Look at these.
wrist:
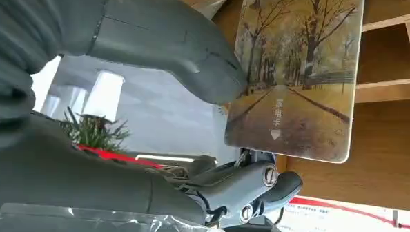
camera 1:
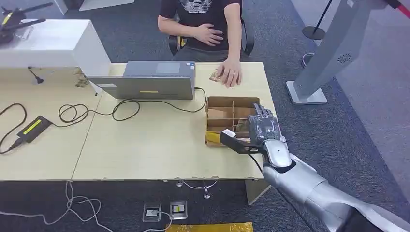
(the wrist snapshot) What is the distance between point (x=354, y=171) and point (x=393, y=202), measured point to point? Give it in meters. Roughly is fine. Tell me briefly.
About 0.03 m.
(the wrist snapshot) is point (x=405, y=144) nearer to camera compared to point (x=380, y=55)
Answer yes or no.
no
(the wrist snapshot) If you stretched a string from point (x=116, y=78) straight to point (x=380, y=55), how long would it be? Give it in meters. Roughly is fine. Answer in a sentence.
My estimate is 3.12 m.
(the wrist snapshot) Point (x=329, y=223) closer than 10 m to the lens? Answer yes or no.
yes
